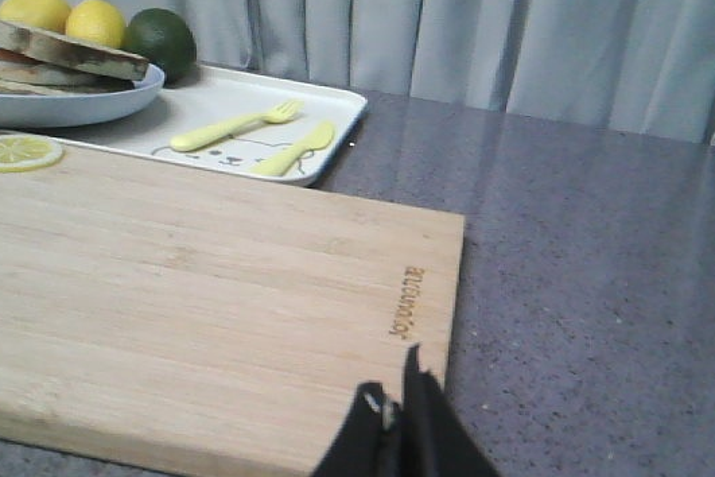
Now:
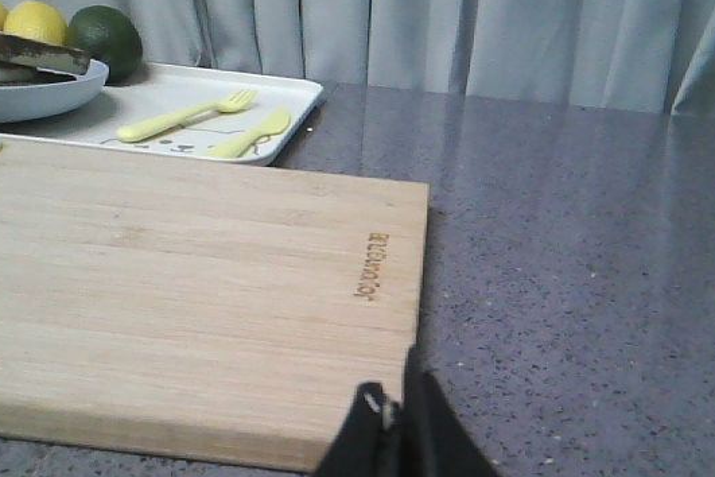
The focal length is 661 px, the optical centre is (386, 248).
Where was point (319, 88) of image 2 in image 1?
[363, 101]
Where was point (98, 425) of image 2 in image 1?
[151, 449]
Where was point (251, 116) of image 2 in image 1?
[296, 128]
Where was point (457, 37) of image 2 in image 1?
[501, 55]
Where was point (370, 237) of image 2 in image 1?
[407, 271]
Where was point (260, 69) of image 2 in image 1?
[307, 75]
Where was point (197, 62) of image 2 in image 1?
[246, 64]
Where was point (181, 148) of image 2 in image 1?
[229, 161]
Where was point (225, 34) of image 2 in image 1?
[275, 38]
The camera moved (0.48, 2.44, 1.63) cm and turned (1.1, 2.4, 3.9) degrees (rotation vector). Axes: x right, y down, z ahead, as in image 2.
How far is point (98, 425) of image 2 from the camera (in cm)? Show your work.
Match in image 1: (151, 449)
Lens distortion: small
Corrected for the turn = (151, 449) rotated by (-1.1, -2.4, -3.9) degrees = (133, 483)
Disparity in y = 483 − 425 = 58 px
Pixels from centre = 483 − 248 = 235 px
Depth = (focal length × move down − pixels from centre × move ahead) ÷ disparity = (661 × 2.44 − 235 × 1.63) ÷ 58 = (1612.84 − 383.05) ÷ 58 = 1229.79 ÷ 58 = 21.2 cm
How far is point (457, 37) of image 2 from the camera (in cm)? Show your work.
Match in image 1: (501, 55)
Lens distortion: small
Corrected for the turn = (501, 55) rotated by (-1.1, -2.4, -3.9) degrees = (459, 63)
Disparity in y = 63 − 37 = 26 px
Pixels from centre = 63 − 248 = -185 px
Depth = (focal length × move down − pixels from centre × move ahead) ÷ disparity = (661 × 2.44 − (-185) × 1.63) ÷ 26 = (1612.84 − (-301.55)) ÷ 26 = 1914.39 ÷ 26 = 73.6 cm
